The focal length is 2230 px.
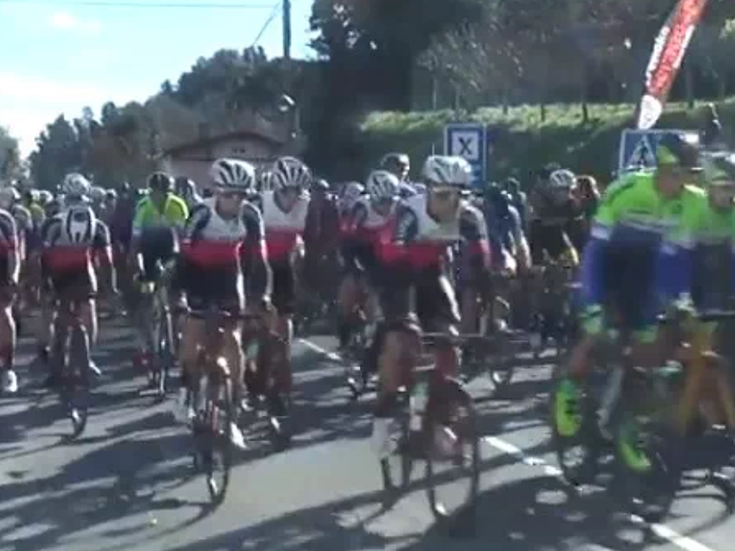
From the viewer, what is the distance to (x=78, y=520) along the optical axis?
39.8 feet

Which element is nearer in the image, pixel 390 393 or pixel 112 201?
pixel 390 393

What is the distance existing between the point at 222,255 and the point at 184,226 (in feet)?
4.25

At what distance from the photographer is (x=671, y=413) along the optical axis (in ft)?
42.5

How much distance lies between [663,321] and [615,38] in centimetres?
2648

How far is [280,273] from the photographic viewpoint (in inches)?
663

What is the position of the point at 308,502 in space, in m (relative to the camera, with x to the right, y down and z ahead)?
(-0.33, 1.28, 12.58)

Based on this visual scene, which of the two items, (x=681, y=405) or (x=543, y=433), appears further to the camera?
(x=543, y=433)

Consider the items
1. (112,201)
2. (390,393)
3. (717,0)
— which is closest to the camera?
(390,393)

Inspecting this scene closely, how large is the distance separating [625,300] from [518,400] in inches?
191

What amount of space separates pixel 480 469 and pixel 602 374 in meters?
1.22

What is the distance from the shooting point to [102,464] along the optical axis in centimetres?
1448

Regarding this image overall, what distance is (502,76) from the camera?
4670cm

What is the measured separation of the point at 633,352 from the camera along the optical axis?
41.5ft

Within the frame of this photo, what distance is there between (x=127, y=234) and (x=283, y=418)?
8.33m

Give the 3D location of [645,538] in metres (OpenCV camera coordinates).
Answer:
(1.40, 1.32, 11.21)

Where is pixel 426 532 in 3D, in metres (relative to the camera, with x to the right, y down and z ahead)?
(0.31, 1.32, 11.50)

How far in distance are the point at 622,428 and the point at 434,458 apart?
4.59 ft

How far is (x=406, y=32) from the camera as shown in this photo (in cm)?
5822

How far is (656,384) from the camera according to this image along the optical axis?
41.4 ft

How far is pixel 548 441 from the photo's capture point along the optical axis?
14936 millimetres

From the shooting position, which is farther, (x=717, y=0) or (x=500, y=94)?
(x=500, y=94)

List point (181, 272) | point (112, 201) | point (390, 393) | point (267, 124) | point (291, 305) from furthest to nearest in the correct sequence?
point (267, 124) → point (112, 201) → point (291, 305) → point (181, 272) → point (390, 393)
